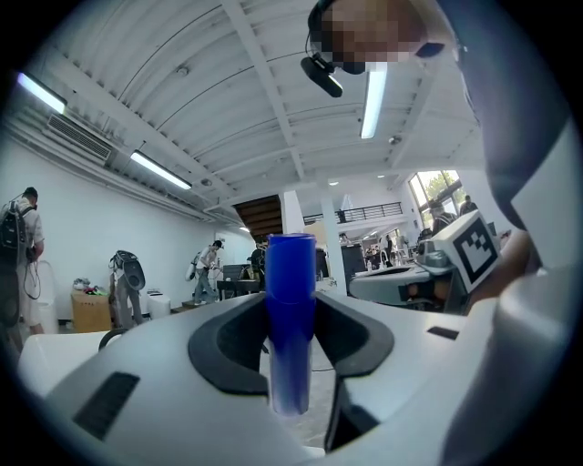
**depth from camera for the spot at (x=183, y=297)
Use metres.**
Somewhere near 2.780 metres.

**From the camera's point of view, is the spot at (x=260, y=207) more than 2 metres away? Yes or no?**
Yes.

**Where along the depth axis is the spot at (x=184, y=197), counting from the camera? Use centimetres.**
Roughly 299.8 centimetres.

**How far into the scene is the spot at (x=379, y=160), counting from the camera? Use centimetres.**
Its depth is about 245.2 centimetres.

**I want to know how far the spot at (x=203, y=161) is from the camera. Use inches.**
Its depth is about 81.0 inches.

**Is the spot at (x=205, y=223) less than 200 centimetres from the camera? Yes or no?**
No.

